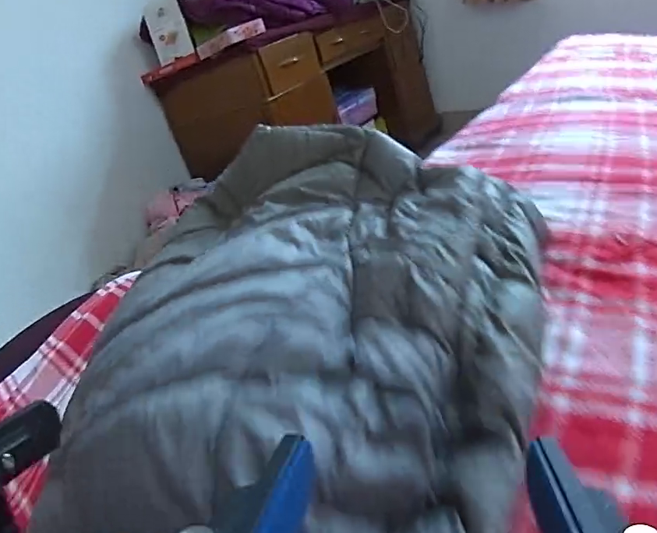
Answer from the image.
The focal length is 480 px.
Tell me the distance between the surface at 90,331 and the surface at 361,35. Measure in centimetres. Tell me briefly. Roughly 171.7 cm.
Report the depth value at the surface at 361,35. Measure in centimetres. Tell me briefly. Close to 179.7 cm.
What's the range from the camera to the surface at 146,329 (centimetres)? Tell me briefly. The surface at 146,329 sits about 21.3 cm away.
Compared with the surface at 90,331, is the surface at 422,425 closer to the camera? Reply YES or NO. YES
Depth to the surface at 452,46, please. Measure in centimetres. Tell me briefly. It's roughly 211.0 cm from the lens.
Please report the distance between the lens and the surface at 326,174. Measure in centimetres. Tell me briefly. Maybe 31.9 cm.
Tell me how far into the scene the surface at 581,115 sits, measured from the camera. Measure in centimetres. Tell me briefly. 57.9 cm or so.
